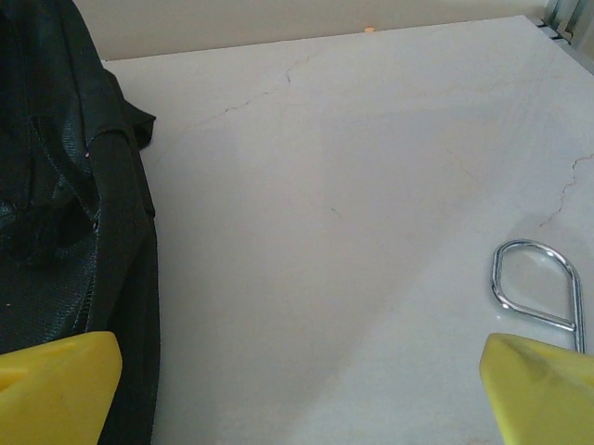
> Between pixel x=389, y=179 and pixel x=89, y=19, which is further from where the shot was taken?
Pixel x=89, y=19 is the more distant one.
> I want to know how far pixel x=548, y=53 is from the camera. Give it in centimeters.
Depth: 31.8 centimeters.
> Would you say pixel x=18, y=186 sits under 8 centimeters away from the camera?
No
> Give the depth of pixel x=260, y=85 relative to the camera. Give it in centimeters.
I'd estimate 32.3 centimeters.
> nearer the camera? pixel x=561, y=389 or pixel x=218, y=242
Should be pixel x=561, y=389.
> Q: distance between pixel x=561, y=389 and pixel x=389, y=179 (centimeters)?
approx 17.5 centimeters
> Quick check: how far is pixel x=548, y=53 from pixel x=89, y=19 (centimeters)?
My estimate is 45.5 centimeters.
